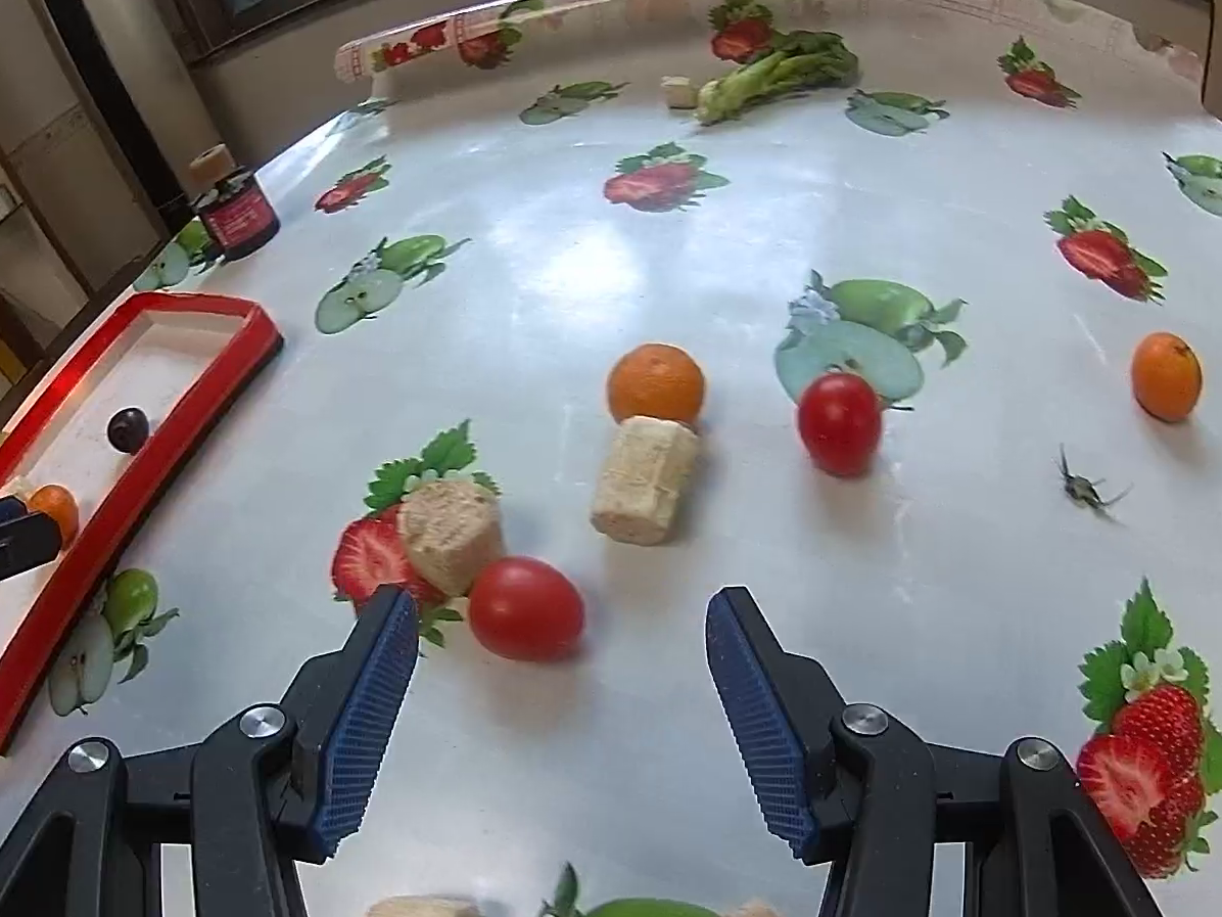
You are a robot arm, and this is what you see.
Distance of the red tomato seen at (521,601) relative to the orange seen at (657,380), in cm? Leave out the unit. Answer: 8.8
What distance is the orange seen at (657,380) from the camera at, in cm? Leave out the unit. Answer: 21.1
How wide is the red tomato seen at (521,601) from the gripper's point of view, in cm? Leave out the unit. Answer: 3.3
I'd like the distance from the camera to the red tomato seen at (521,601). I need it in cm. Leave out the unit. Answer: 17.3
